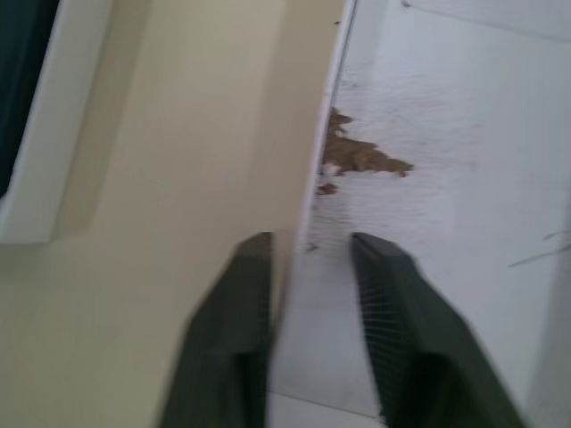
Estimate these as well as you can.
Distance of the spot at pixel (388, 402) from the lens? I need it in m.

0.072 meters

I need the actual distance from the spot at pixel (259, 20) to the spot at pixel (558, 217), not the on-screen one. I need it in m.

0.115 meters

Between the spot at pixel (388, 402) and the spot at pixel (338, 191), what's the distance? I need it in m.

0.059 meters

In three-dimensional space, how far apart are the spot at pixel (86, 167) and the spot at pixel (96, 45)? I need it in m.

0.040 meters

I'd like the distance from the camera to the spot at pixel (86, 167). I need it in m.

0.115 meters

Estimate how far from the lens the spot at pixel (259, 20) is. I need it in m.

0.117 meters

